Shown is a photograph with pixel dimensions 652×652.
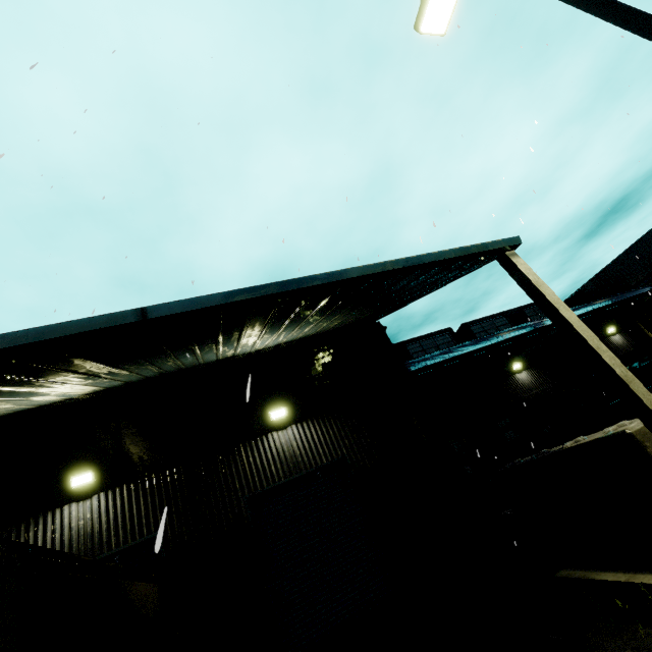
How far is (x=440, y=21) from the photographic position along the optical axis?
668 cm

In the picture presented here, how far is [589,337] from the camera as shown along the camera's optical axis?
541cm

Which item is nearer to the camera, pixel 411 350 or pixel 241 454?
pixel 241 454

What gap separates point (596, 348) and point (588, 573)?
14.4 feet

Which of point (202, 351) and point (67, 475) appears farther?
point (67, 475)

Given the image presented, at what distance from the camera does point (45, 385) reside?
5820 millimetres

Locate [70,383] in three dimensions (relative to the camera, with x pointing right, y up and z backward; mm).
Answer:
(-4966, -1120, -6344)

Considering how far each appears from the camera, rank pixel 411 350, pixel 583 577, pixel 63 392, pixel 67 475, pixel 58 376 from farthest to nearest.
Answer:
pixel 411 350
pixel 67 475
pixel 63 392
pixel 583 577
pixel 58 376

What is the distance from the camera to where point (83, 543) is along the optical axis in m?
7.45

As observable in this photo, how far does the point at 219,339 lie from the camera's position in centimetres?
646

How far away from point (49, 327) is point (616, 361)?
315 inches

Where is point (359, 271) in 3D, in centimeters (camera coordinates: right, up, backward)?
(52, 86, -517)

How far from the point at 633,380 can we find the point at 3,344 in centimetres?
846

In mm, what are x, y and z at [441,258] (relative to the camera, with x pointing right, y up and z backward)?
(2028, 1188, -5719)

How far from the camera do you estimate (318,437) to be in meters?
9.70

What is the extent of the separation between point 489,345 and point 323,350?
257 inches

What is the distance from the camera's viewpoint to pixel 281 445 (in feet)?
30.8

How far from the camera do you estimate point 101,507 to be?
7879 mm

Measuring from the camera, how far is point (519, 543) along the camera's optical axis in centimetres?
816

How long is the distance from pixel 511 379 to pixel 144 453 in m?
19.3

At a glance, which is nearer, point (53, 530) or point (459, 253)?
point (459, 253)

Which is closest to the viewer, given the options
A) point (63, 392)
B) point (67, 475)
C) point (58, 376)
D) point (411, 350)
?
point (58, 376)

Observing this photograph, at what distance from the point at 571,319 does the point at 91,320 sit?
284 inches
